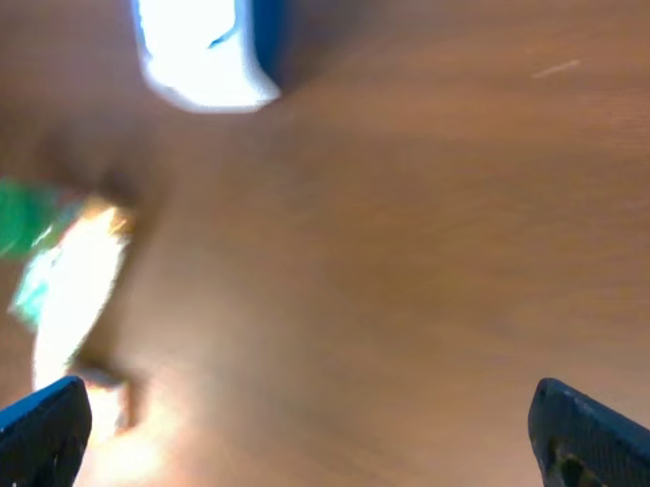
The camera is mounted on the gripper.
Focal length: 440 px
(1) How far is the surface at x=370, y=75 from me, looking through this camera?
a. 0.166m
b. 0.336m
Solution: b.
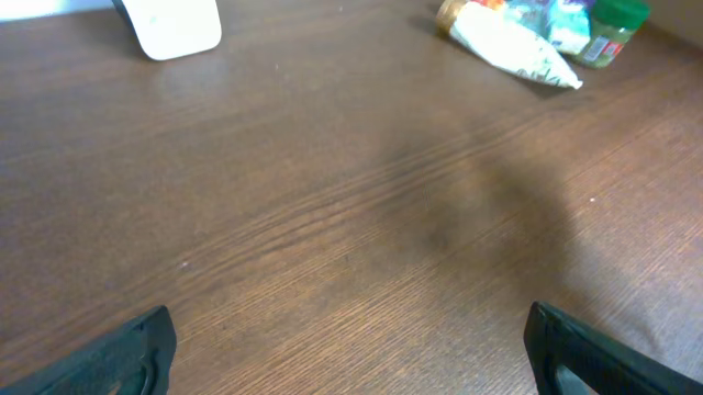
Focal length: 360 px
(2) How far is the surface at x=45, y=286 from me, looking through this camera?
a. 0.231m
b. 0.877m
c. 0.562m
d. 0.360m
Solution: a.
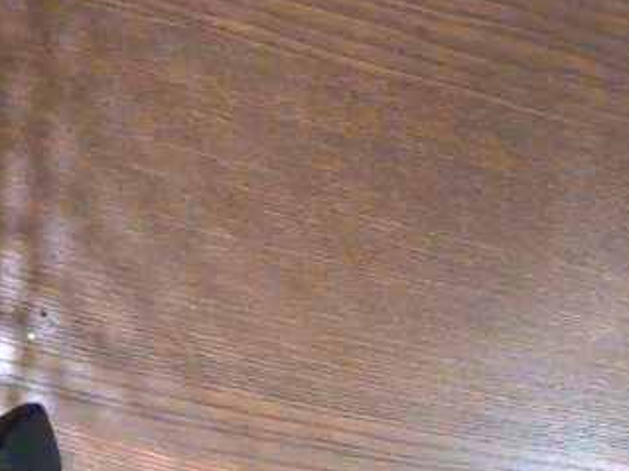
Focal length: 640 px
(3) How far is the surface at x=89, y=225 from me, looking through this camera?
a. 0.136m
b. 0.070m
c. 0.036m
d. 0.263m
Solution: d.
